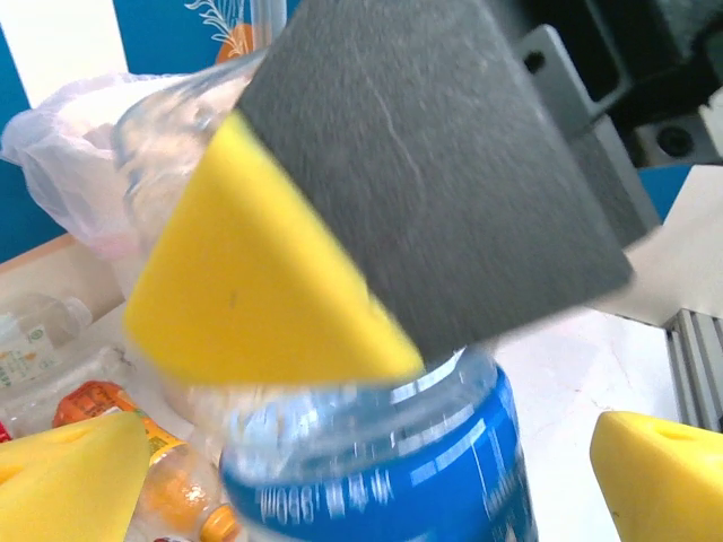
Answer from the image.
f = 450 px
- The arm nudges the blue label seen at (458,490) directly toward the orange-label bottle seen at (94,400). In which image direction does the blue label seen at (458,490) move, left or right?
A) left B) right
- A)
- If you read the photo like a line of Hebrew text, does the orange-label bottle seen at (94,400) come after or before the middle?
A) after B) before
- A)
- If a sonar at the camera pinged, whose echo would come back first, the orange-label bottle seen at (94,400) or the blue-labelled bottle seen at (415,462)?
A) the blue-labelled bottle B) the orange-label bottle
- A)
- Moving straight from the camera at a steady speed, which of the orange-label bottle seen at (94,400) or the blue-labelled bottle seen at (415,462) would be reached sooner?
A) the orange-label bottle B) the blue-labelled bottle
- B)
